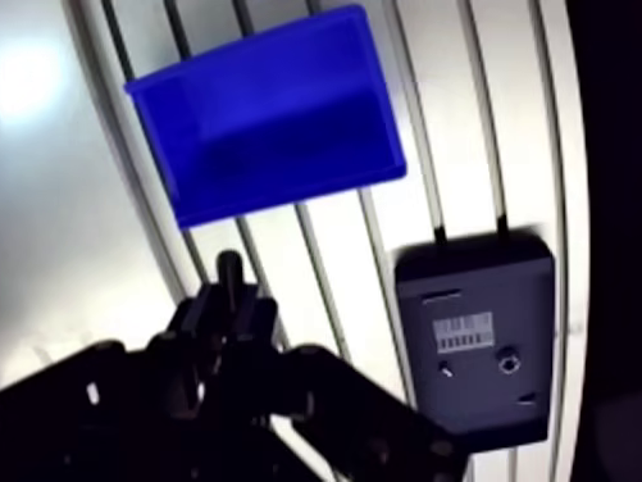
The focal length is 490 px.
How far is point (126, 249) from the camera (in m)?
0.40
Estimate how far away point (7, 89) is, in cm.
33.9
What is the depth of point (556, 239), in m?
0.36
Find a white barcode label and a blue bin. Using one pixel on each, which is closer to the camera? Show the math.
White barcode label: at (463, 332), depth ≈ 40.4 cm
Blue bin: at (268, 114), depth ≈ 34.0 cm
Comparison: 34.0 < 40.4
Closer: blue bin
